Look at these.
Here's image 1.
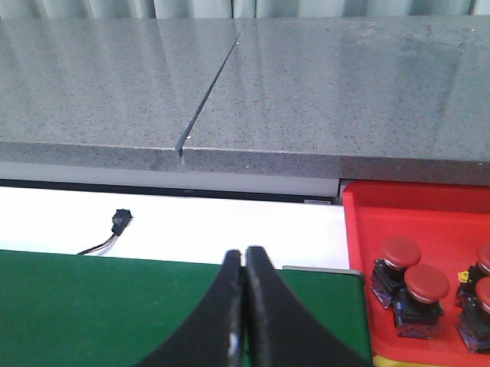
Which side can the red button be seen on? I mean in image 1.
right
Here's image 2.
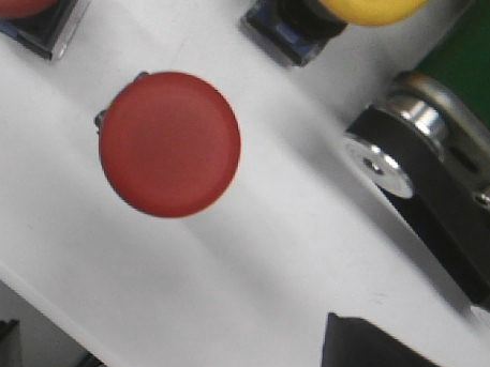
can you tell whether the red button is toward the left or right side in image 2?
left
